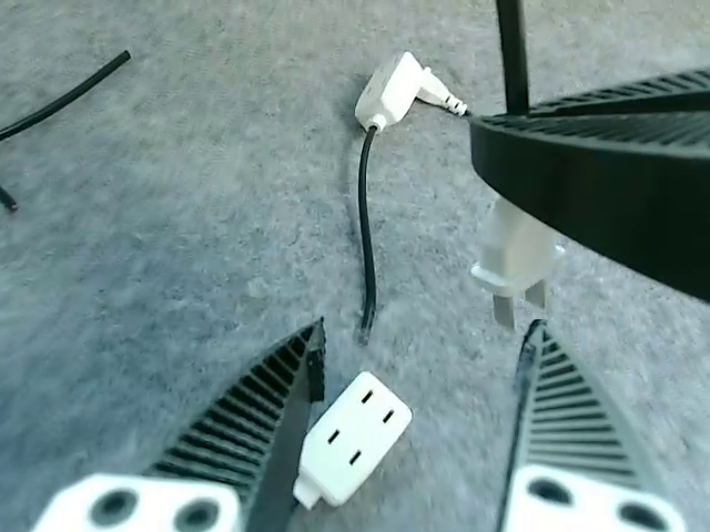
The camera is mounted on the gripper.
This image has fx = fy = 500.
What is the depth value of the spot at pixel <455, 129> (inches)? I'd say 12.8 inches.
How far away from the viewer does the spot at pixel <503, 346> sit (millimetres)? It's 239 millimetres away.
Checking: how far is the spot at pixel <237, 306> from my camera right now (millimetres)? About 283 millimetres.
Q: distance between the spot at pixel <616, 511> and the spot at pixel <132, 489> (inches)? Around 2.7 inches.
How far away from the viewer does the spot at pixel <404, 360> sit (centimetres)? That's 24.7 centimetres.
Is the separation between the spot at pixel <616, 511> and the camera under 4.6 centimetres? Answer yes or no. No.
